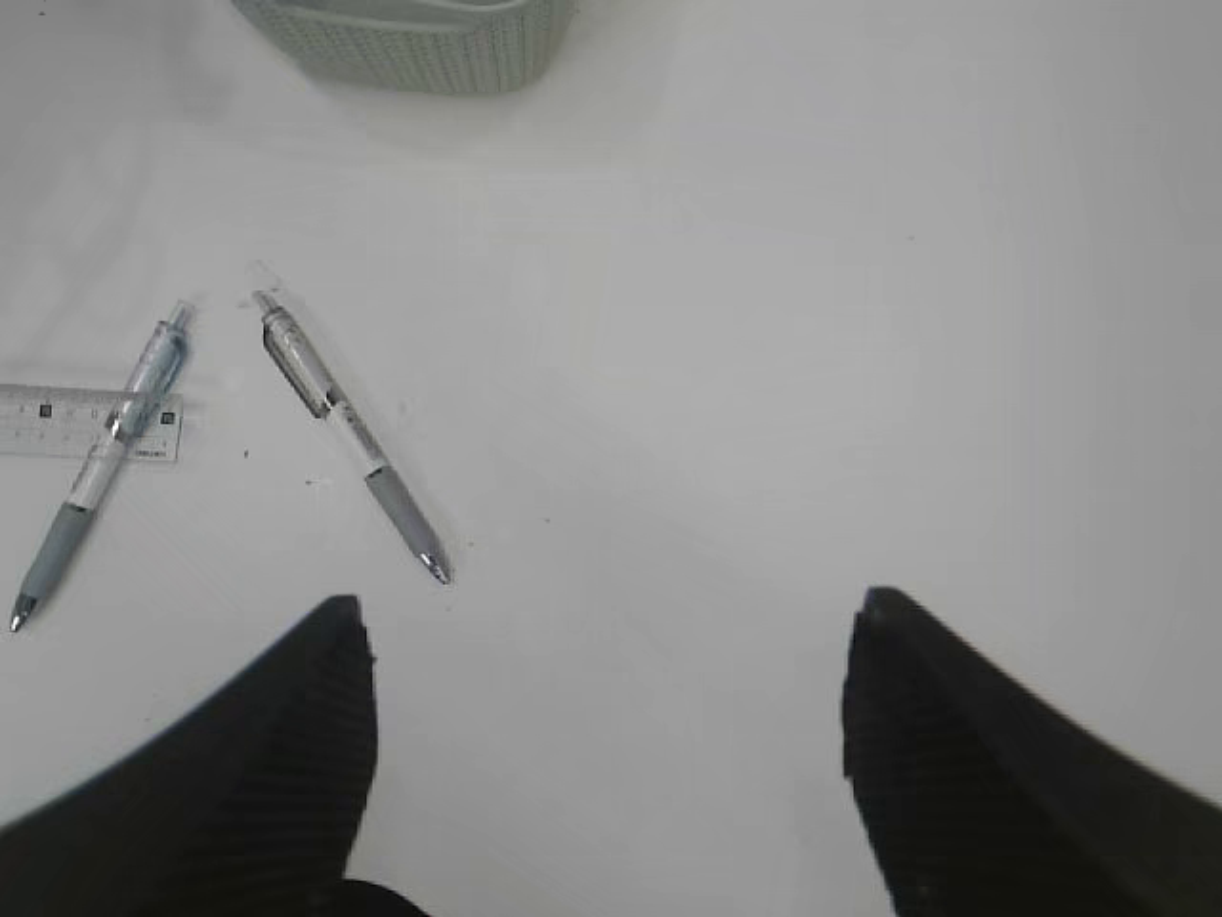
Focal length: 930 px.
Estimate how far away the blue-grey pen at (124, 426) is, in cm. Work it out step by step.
True span ≈ 15.0 cm
Edges: (12, 631), (190, 308)
Apparent span = √((190 - 12)² + (631 - 308)²) = 369 px
Distance = focal length · true span / apparent span = 930 · 15.0 / 369 = 37.8 cm
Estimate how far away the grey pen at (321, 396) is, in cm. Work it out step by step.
True span ≈ 15.1 cm
Edges: (254, 295), (447, 584)
Apparent span = √((447 - 254)² + (584 - 295)²) = 348 px
Distance = focal length · true span / apparent span = 930 · 15.1 / 348 = 40.4 cm
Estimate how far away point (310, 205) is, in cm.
41.9
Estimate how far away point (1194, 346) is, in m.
0.419
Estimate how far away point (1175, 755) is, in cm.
39.6
